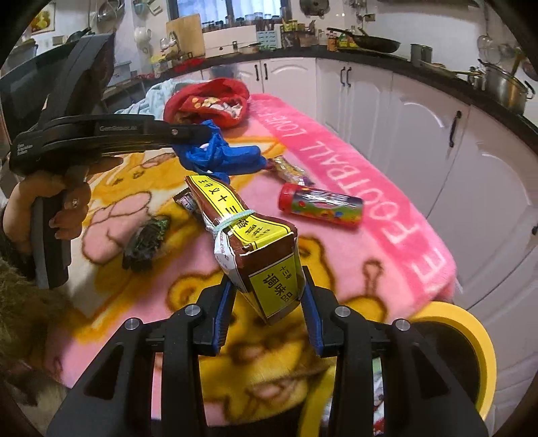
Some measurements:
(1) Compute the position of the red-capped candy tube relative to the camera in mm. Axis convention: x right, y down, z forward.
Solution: 57, -15, 206
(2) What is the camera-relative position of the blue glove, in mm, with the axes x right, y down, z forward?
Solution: -32, -51, 164
